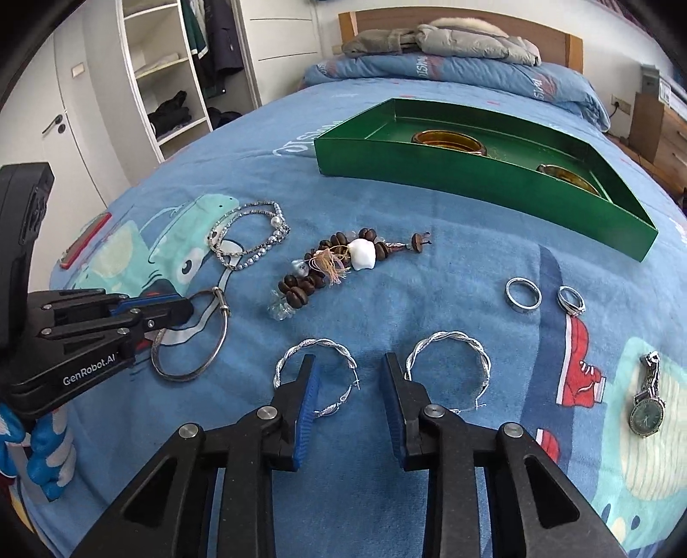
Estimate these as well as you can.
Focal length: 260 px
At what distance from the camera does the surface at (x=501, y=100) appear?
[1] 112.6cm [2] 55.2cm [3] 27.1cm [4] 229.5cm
2

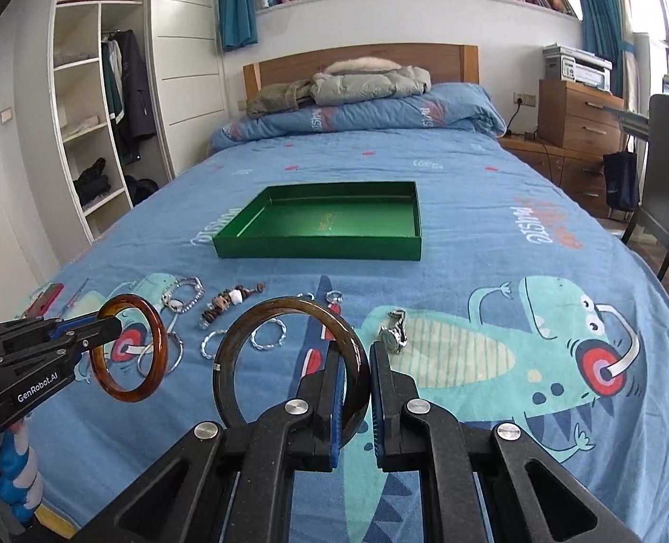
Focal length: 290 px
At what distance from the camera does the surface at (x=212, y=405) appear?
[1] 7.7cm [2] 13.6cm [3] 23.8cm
3

